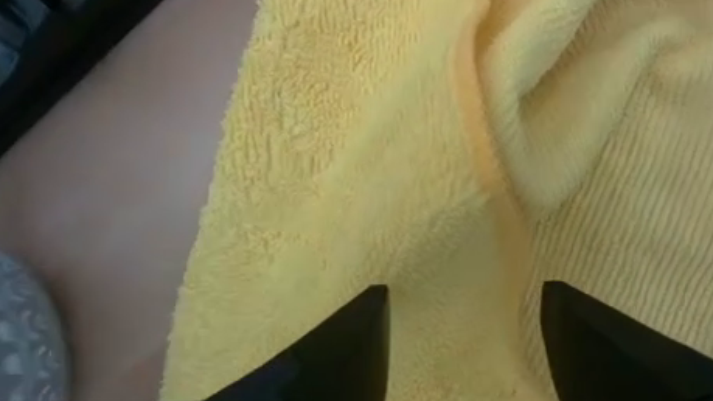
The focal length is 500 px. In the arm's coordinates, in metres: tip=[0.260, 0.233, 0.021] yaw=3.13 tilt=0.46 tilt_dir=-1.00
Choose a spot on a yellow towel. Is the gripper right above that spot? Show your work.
Yellow towel: pixel (586, 109)
Spot straight below the gripper: (469, 300)
Gap right in the picture ≈ 0.027 m
Gap up in the picture ≈ 0.047 m
Picture right, in the arm's axes = (cos(yaw), sin(yaw)) = (cos(3.13), sin(3.13)) = (-1.000, 0.012)
Picture up, in the arm's axes = (-sin(yaw), cos(yaw)) = (-0.012, -1.000)
Move = gap right · picture right + gap up · picture up = 0.027 · (-1.000, 0.012) + 0.047 · (-0.012, -1.000) = (-0.028, -0.047) m
New position = tip + move = (0.260, 0.233) + (-0.028, -0.047) = (0.232, 0.186) m
Distance to move = √((-0.028)² + (-0.047)²) = 0.055 m
Lined up (within 0.02 m)? 0.055 ≥ 0.02, so no
